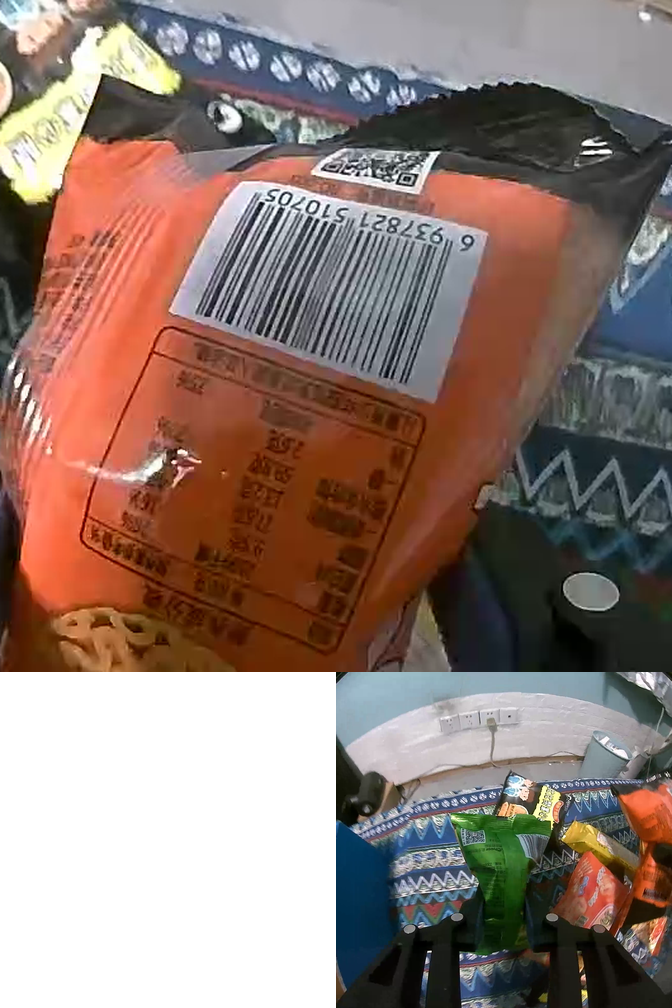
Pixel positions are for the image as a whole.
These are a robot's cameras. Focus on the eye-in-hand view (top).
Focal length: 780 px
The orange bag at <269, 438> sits 86 millimeters from the camera.
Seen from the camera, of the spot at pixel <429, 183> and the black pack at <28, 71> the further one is the black pack at <28, 71>.
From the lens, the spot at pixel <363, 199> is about 94 millimeters away.
